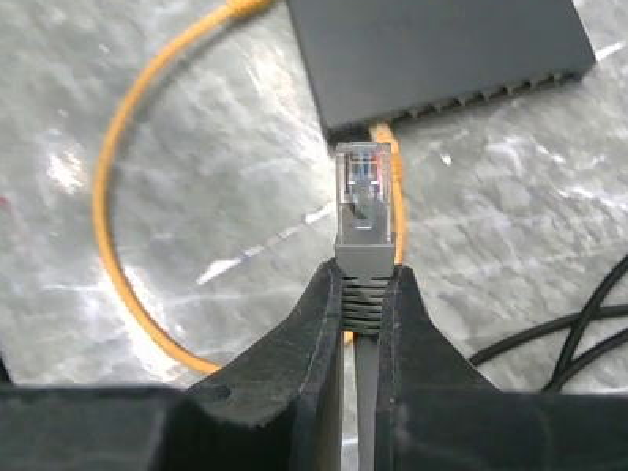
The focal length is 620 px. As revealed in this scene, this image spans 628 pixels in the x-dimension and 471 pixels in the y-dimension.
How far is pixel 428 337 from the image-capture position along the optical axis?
0.096 m

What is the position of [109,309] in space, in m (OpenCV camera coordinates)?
(-0.105, 0.038, 0.339)

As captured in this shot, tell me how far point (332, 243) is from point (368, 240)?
207 millimetres

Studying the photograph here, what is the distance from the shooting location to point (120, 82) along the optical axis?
0.365 m

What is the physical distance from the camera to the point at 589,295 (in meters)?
0.328

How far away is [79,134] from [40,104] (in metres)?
0.030

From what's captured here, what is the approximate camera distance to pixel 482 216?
33.9cm

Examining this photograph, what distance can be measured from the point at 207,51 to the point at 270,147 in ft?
0.232

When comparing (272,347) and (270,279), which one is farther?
(270,279)

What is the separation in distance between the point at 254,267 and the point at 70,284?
9.6cm

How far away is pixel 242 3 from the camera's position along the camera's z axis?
35.9 centimetres

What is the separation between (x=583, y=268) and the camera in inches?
13.01

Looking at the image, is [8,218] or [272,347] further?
[8,218]

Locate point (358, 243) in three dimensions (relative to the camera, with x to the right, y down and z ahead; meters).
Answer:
(0.010, 0.002, 0.134)

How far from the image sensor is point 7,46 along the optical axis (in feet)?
1.226

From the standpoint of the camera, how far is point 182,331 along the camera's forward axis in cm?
33.5

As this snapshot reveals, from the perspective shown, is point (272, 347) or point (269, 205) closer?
point (272, 347)

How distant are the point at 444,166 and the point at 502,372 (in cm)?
11.7

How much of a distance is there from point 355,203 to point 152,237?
234 mm

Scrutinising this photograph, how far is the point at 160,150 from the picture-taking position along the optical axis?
1.168 feet

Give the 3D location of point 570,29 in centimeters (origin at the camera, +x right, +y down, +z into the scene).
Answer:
(14.5, -11.7, 33.2)
